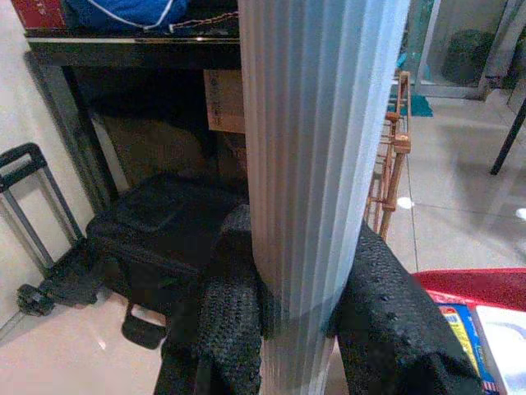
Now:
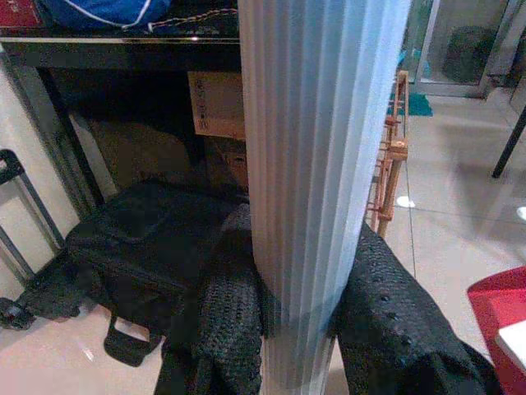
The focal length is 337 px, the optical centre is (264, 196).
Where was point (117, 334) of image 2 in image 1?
[134, 320]
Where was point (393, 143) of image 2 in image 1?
[397, 137]
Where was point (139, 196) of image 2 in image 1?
[153, 189]
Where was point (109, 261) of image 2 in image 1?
[128, 248]
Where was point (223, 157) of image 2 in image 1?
[235, 152]
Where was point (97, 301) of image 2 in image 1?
[113, 289]
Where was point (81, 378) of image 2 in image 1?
[101, 359]
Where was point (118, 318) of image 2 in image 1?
[135, 305]
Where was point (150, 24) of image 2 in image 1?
[171, 25]
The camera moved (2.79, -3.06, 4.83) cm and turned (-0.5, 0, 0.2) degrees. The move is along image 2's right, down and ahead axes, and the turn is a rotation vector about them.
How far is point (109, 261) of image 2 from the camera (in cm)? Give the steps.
In image 1: (128, 248)
Lens distortion: small
Without the rotation = (128, 248) rotated by (0.5, 0, -0.2) degrees = (128, 245)
Shift in x = 128 - 109 = 19 px
Pixels from centre = 128 - 264 = -136 px
Depth = (focal length × move right - pixels from centre × move ahead) / shift = (337 × 2.79 - (-136) × 4.83) / 19 = (940.23 - (-656.88)) / 19 = 1597.11 / 19 = 84.1 cm
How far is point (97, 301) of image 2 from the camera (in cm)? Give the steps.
In image 1: (113, 289)
Lens distortion: small
Without the rotation = (113, 289) rotated by (0.5, 0, -0.2) degrees = (114, 286)
Shift in x = 114 - 97 = 17 px
Pixels from centre = 114 - 264 = -150 px
Depth = (focal length × move right - pixels from centre × move ahead) / shift = (337 × 2.79 - (-150) × 4.83) / 17 = (940.23 - (-724.5)) / 17 = 1664.73 / 17 = 97.9 cm
